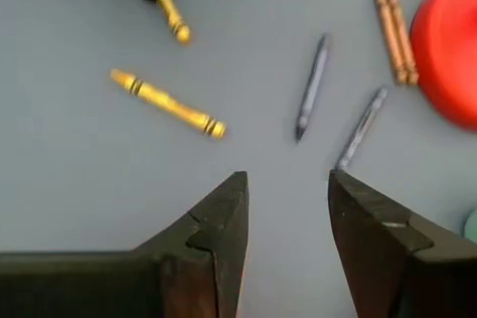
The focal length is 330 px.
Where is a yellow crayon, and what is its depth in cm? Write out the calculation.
Pixel: (212, 127)
Opposite edges: (111, 73), (224, 133)
Size in pixels = √((224 − 111)² + (133 − 73)²) = 128 px
Actual size ≈ 9.2 cm
Depth = focal length × actual size ÷ size in pixels = 330 × 9.2 ÷ 128 = 23.7 cm
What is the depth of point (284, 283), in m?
0.245
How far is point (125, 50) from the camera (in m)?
0.242
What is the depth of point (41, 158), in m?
0.222
